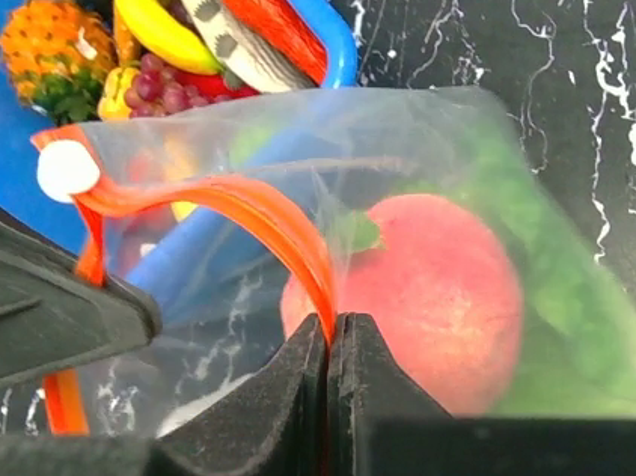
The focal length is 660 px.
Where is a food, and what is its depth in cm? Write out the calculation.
Pixel: (55, 39)
Edges: (28, 105), (83, 9)
Apparent size = sqrt((83 - 28)**2 + (105 - 9)**2) = 111 px
Actual size ~ 9.9 cm
Distance from the camera = focal length * actual size / apparent size = 660 * 9.9 / 111 = 58.9 cm
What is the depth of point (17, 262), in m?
0.200
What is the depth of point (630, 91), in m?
0.428
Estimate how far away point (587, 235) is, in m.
0.425
